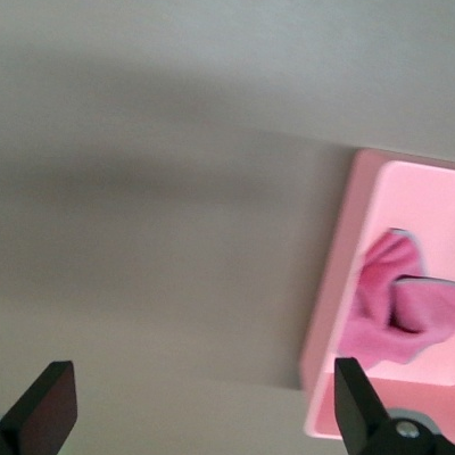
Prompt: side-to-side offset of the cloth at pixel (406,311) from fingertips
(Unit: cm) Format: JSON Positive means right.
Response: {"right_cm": 22.3}

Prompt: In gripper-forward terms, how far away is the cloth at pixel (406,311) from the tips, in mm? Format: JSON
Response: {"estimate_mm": 359}

